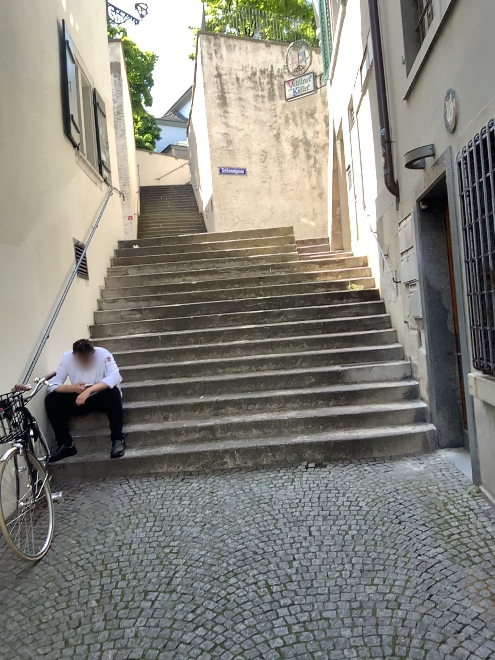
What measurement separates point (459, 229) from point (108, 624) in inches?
112

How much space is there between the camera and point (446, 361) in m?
4.71

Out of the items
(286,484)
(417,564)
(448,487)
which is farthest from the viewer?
(286,484)

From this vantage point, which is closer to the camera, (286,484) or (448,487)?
(448,487)

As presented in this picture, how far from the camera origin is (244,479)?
4383 millimetres

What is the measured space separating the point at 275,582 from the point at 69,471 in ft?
8.24

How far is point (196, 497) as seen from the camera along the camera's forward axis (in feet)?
13.4

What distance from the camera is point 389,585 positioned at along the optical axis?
8.94 feet

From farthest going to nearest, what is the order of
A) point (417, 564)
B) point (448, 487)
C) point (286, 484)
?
point (286, 484), point (448, 487), point (417, 564)

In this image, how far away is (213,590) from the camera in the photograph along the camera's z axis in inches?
112

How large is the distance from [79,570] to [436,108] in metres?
3.73

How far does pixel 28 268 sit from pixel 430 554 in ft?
12.6

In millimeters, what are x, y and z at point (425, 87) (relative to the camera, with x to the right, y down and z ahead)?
(1295, -1760, 4027)

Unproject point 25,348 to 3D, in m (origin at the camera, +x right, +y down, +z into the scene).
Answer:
(-1.91, 0.17, 4.72)

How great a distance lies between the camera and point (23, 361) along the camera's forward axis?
4.67 m

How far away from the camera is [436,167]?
3.89m

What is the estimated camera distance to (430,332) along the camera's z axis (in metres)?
4.83

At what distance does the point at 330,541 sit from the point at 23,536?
1.95 meters

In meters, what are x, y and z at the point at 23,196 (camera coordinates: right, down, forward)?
(-1.95, -1.15, 4.77)

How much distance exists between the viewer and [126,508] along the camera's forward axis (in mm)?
3971

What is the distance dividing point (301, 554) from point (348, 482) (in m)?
1.10

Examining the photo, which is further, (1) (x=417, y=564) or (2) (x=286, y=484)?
(2) (x=286, y=484)
